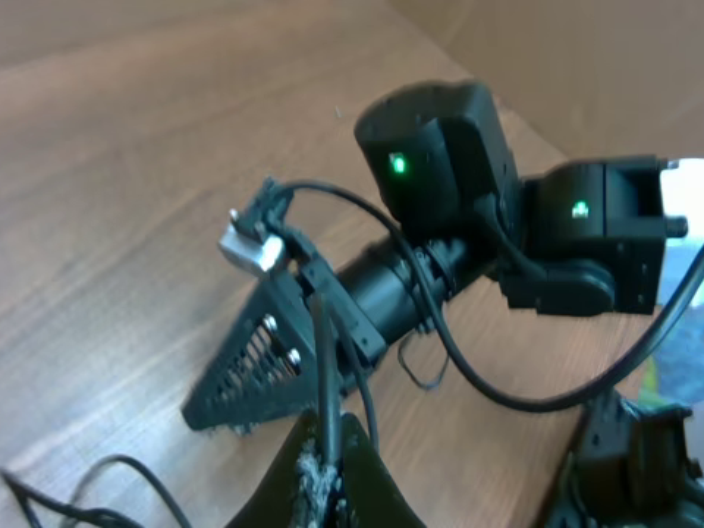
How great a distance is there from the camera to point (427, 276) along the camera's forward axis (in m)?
0.279

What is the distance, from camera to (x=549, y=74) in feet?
2.743

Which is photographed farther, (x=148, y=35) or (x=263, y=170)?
(x=148, y=35)

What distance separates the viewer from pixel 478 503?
0.465 meters

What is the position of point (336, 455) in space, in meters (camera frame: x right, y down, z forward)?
(-0.003, 0.030, 0.075)

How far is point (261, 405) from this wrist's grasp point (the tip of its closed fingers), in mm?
148

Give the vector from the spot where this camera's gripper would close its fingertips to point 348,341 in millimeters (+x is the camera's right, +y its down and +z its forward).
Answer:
(2, 6, 151)

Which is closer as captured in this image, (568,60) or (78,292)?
(78,292)

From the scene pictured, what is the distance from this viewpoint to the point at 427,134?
0.238 m

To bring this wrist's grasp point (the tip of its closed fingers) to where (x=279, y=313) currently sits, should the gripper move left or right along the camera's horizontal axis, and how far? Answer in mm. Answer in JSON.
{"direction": "left", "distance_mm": 32}

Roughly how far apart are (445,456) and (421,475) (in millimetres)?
35

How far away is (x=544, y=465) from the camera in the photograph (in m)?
0.519

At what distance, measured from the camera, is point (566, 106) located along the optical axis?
84.7cm

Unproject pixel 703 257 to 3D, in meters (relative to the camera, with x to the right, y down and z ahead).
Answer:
(0.162, -0.003, 0.225)

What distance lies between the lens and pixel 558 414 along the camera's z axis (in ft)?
1.850

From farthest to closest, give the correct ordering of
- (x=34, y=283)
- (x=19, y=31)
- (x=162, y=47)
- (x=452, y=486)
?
(x=162, y=47), (x=19, y=31), (x=452, y=486), (x=34, y=283)

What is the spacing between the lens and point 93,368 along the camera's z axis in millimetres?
390

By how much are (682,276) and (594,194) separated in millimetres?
57

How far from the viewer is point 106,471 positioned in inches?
14.02

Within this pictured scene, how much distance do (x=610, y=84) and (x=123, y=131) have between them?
0.744m

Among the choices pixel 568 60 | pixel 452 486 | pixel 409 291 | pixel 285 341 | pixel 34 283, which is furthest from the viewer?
pixel 568 60

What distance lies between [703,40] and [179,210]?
0.764 m

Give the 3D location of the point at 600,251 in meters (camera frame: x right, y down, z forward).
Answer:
(0.123, -0.006, 0.239)

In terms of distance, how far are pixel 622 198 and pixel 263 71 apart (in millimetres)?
563

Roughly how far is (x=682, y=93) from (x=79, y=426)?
0.901 metres

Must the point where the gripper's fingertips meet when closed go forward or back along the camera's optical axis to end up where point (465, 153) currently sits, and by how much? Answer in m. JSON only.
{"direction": "forward", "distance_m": 0.149}
